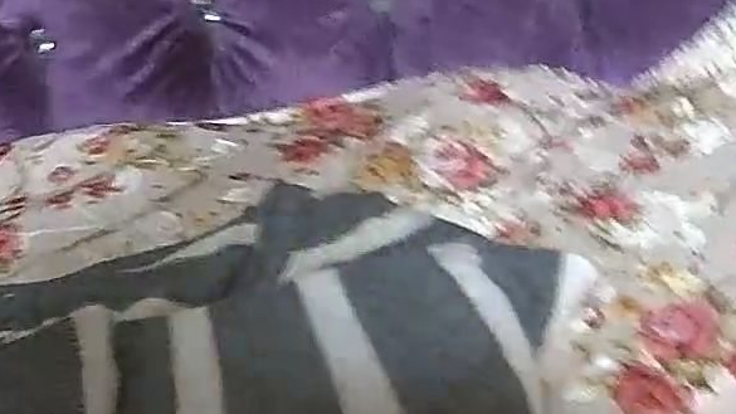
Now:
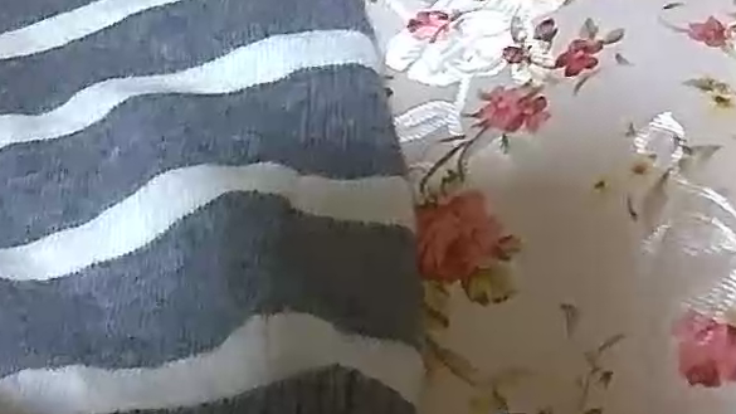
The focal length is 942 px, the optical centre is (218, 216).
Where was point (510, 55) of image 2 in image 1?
out of view
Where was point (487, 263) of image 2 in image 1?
out of view
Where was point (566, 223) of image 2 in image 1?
out of view
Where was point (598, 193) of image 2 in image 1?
out of view
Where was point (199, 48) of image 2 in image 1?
out of view
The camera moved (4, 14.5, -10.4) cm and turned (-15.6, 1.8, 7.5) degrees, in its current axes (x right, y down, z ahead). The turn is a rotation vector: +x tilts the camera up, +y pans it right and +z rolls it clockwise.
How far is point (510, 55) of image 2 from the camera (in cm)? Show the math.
In image 1: out of view, so can't triangulate
Depth ≈ 18.7 cm
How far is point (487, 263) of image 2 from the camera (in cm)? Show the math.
In image 1: out of view, so can't triangulate
Depth ≈ 15.4 cm
